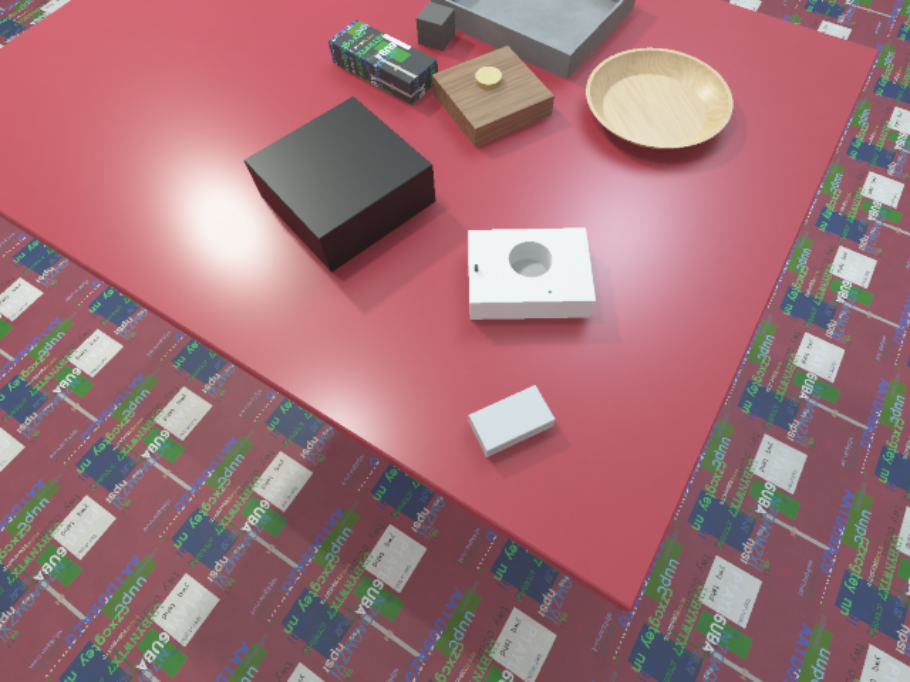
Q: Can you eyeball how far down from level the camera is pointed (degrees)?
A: about 63 deg
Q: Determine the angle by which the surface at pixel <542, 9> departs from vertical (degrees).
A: about 90 deg
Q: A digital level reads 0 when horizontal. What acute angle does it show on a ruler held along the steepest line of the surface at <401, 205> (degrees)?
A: about 90 deg
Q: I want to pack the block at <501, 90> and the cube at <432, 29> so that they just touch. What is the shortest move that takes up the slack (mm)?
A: about 68 mm
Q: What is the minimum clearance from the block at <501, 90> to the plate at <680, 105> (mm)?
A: about 41 mm
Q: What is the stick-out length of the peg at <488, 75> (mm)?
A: about 9 mm
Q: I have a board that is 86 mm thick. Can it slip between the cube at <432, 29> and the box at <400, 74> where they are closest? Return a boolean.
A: false
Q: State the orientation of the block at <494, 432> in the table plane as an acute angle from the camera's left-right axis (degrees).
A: about 25 deg
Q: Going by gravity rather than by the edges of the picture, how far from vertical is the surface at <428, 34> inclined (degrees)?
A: about 0 deg
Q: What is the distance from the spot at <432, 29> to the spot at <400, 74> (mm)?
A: about 103 mm
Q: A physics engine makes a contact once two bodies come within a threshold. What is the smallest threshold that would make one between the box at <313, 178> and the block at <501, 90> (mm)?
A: about 92 mm
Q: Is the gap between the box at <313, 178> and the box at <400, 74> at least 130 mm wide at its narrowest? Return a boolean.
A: false
